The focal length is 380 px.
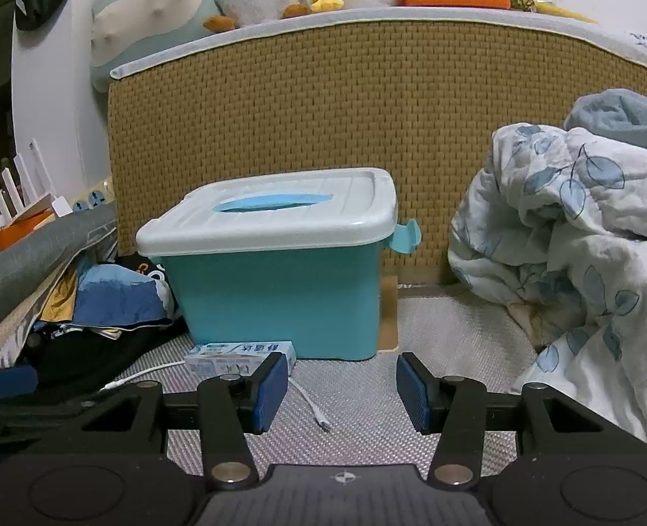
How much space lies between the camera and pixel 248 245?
1.076 ft

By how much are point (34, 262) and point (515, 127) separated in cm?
66.2

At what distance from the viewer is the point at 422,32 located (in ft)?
1.593

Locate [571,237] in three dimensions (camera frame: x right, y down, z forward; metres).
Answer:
(0.211, -0.024, 0.271)

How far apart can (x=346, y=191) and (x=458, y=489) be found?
0.372m

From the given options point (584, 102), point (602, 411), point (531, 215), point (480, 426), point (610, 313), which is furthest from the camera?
point (584, 102)

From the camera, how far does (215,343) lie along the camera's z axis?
0.410m

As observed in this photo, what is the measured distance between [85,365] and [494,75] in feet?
2.292

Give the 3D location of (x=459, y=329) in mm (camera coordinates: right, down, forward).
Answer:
(161, 78, 421)

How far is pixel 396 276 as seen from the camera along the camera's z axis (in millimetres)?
562

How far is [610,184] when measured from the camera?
0.233 metres

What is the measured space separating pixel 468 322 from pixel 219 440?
0.416 meters

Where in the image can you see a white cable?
(316, 410)

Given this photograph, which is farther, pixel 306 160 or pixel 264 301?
pixel 306 160

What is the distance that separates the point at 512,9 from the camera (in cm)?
50.8

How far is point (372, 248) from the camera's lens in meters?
0.337

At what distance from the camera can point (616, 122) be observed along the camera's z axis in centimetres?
30.3

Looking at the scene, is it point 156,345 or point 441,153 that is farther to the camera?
point 441,153
